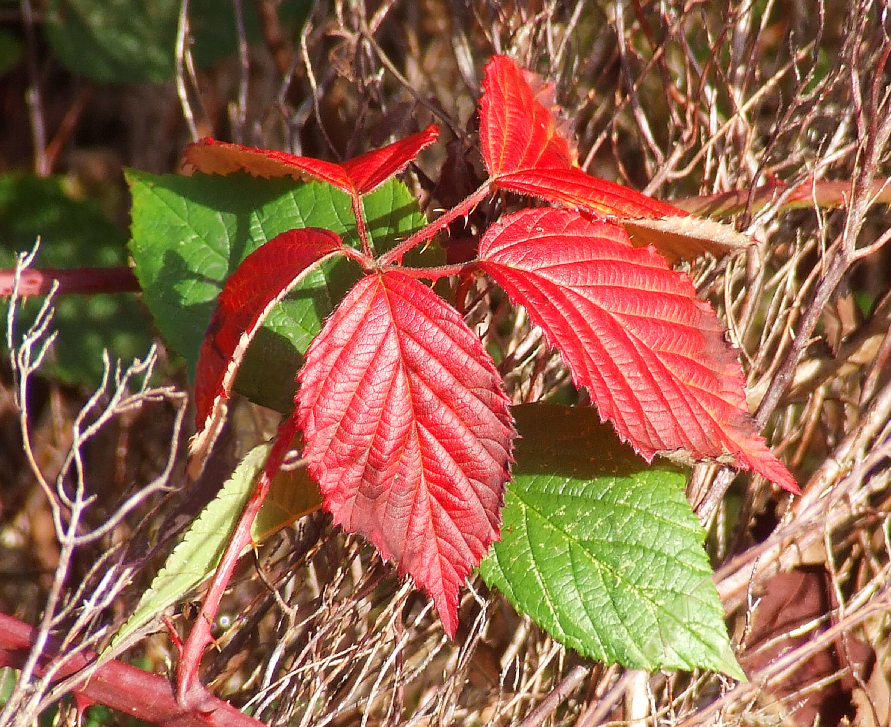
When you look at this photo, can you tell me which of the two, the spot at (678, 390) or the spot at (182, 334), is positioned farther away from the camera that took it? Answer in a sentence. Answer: Of the two, the spot at (678, 390) and the spot at (182, 334), the farther is the spot at (182, 334).
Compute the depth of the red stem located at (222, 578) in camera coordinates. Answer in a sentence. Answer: The distance from the camera to the red stem located at (222, 578) comes out to 0.224 m.
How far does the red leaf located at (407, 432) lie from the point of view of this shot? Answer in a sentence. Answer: Along the camera's viewing axis, the red leaf located at (407, 432) is 0.219 m out.
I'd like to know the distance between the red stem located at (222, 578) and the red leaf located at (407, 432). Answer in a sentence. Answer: The red leaf located at (407, 432) lies at a distance from the red stem located at (222, 578) of about 0.041 m.
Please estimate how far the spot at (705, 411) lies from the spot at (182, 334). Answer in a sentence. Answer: The spot at (705, 411) and the spot at (182, 334) are 0.107 m apart.
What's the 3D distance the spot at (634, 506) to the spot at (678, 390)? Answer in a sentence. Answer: As the crow flies, the spot at (634, 506) to the spot at (678, 390) is 0.025 m.
